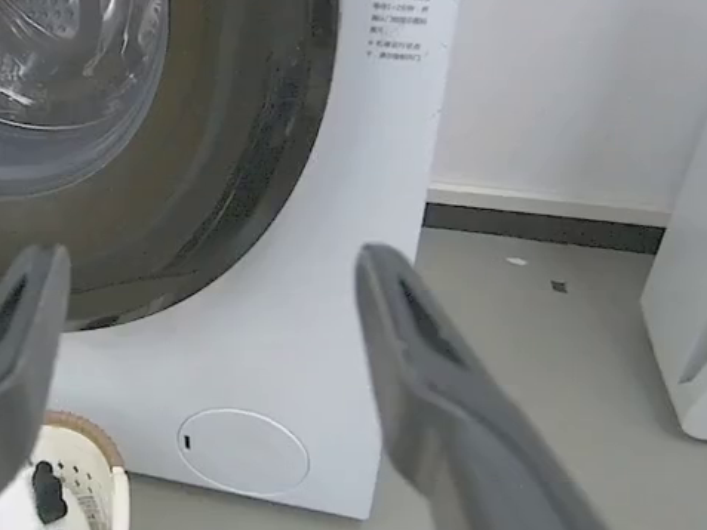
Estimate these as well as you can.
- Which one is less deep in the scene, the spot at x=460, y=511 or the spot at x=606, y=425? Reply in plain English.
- Of the spot at x=460, y=511 and the spot at x=606, y=425, the camera is closer to the spot at x=460, y=511.
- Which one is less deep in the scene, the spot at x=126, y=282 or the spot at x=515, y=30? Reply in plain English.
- Of the spot at x=126, y=282 and the spot at x=515, y=30, the camera is closer to the spot at x=126, y=282.
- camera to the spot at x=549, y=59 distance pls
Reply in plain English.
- The estimated depth of the spot at x=549, y=59 from the camera is 939 mm.
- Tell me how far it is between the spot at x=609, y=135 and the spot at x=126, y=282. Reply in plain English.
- The actual distance between the spot at x=609, y=135 and the spot at x=126, y=282 is close to 715 mm.
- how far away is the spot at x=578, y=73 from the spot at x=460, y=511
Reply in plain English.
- The vector from the spot at x=460, y=511 to the spot at x=578, y=73 has a length of 939 mm.
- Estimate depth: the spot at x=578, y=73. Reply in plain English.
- The spot at x=578, y=73 lies at roughly 945 mm from the camera.
